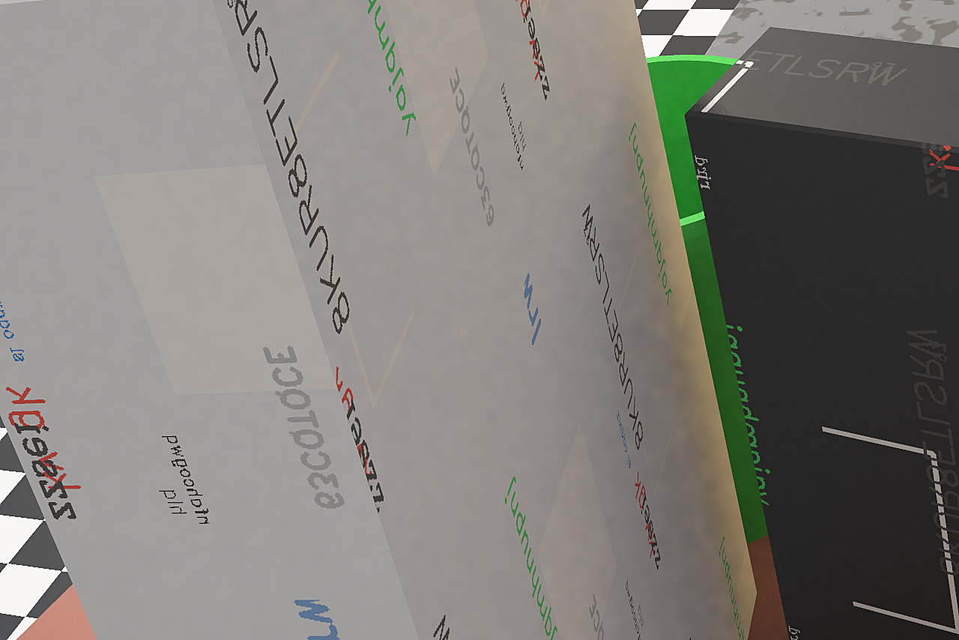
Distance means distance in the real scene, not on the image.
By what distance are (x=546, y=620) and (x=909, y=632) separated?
5.32 inches

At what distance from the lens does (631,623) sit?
0.475 meters

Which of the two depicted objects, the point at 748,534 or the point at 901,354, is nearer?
the point at 901,354

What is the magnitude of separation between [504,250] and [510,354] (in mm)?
19

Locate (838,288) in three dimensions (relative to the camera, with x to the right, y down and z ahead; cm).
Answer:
(7.5, -0.6, 47.0)

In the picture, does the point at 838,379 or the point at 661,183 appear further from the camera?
the point at 661,183

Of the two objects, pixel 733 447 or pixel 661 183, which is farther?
pixel 733 447

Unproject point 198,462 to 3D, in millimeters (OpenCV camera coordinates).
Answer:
(-42, 22, 342)

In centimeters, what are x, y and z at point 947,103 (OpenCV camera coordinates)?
(9.2, -4.3, 44.5)

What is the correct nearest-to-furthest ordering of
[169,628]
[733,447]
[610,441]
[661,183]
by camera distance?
[169,628] → [610,441] → [661,183] → [733,447]

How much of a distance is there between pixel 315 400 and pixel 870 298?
17.3cm

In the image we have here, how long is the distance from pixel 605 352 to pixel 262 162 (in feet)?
0.563

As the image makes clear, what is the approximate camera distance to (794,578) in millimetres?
533

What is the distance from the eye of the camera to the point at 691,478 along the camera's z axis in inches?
20.96

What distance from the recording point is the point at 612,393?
469 millimetres

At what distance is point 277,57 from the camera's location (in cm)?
31.1

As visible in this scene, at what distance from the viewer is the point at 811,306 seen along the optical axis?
18.80 inches

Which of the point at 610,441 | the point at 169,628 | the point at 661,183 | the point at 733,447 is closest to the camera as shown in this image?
the point at 169,628

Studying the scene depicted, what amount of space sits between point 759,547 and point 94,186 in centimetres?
33.5

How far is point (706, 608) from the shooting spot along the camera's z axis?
1.776ft

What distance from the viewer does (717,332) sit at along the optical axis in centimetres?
56.6

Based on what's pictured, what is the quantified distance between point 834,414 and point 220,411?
0.196m

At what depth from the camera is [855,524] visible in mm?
510
